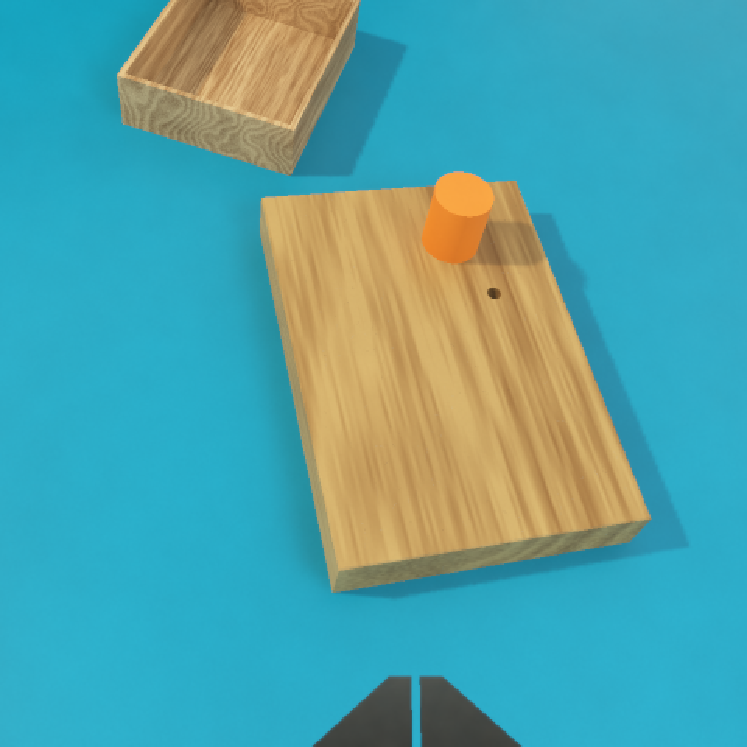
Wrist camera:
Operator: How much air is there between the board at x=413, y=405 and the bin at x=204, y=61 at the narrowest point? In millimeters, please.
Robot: about 27 mm
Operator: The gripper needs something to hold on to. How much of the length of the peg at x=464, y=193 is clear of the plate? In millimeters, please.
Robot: about 25 mm
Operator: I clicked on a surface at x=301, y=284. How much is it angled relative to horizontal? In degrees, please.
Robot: about 0 degrees
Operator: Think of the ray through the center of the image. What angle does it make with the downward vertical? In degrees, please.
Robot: about 34 degrees
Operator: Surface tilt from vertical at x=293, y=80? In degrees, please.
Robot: about 90 degrees
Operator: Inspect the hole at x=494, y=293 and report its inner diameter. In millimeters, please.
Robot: about 5 mm
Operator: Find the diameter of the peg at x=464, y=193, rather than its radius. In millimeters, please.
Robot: about 21 mm
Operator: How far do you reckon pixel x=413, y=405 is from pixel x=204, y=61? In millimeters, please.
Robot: about 193 mm
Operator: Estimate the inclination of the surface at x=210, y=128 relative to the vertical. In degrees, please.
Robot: about 0 degrees
